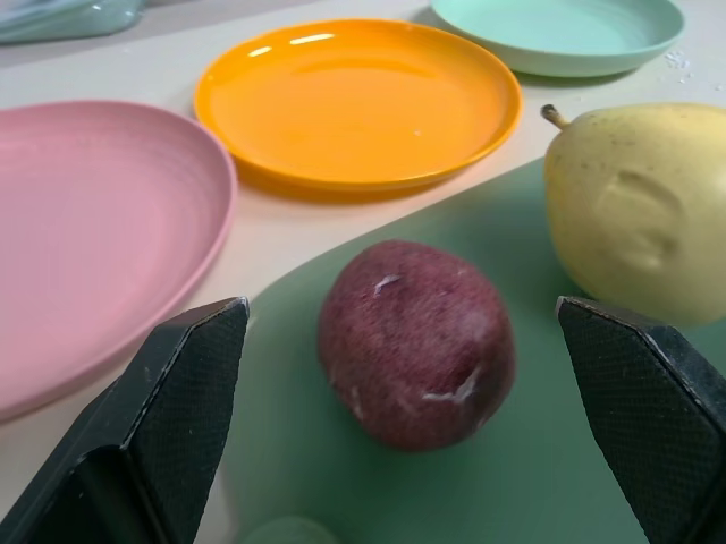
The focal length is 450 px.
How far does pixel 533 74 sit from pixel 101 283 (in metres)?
0.32

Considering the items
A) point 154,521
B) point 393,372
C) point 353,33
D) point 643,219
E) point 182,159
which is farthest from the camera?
point 353,33

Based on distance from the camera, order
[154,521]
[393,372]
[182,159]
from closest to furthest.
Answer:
1. [154,521]
2. [393,372]
3. [182,159]

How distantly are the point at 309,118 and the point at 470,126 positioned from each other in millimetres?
100

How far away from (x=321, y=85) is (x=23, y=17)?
11.69 inches

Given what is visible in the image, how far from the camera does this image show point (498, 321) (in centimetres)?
12.4

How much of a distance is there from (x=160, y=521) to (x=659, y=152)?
0.16 m

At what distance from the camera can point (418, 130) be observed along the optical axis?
27.3 cm

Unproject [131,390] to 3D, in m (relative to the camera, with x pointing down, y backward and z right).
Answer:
(0.017, -0.063, -0.033)

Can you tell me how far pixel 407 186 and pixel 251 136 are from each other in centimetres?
10.3

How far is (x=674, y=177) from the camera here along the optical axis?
0.438 feet

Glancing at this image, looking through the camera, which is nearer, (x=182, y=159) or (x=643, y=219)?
(x=643, y=219)

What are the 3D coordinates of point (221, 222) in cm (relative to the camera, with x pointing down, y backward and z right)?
(-2.4, -20.6, -6.5)

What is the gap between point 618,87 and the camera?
12.55 inches

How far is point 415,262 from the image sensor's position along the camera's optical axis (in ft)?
0.42

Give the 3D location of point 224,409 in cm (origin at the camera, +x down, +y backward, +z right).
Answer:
(2.6, -8.6, -2.7)

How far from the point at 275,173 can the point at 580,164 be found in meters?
0.14

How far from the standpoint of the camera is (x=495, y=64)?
300 millimetres

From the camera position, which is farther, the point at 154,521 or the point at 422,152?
the point at 422,152

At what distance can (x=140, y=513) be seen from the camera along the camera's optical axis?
0.06 meters

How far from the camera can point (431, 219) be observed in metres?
0.22

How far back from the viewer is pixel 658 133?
0.14 m

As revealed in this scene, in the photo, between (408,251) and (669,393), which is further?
(408,251)
